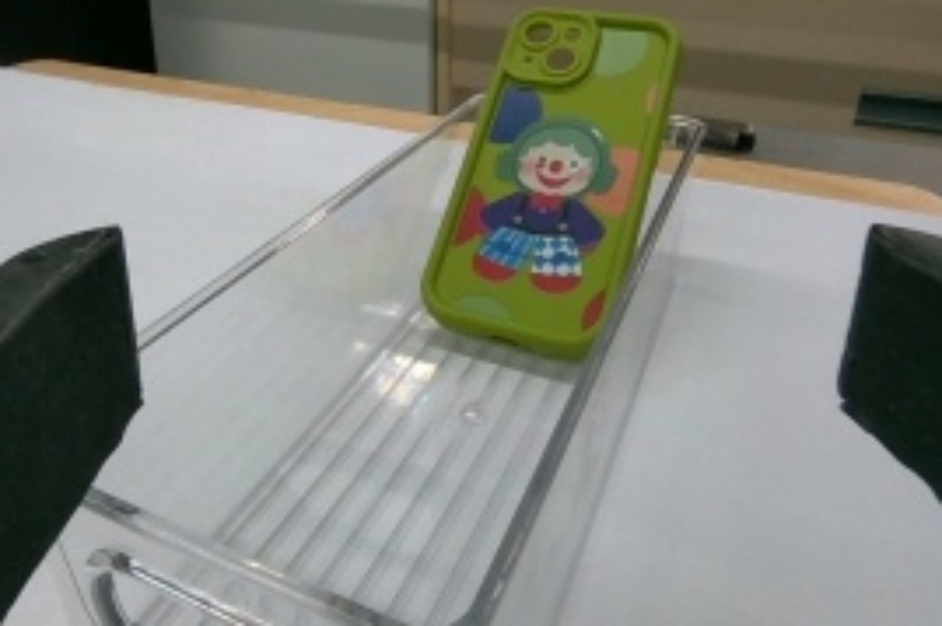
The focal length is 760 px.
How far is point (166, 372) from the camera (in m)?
0.18
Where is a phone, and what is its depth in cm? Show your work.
Pixel: (541, 229)
Opposite edges: (470, 146), (643, 203)
Size in the image = √((643 - 470)² + (203 - 146)²) = 182 px
Actual size ≈ 7.5 cm
Distance = focal length × actual size / size in the image = 760 × 7.5 / 182 = 31.3 cm
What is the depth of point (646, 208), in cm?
30.4
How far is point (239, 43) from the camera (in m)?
1.82
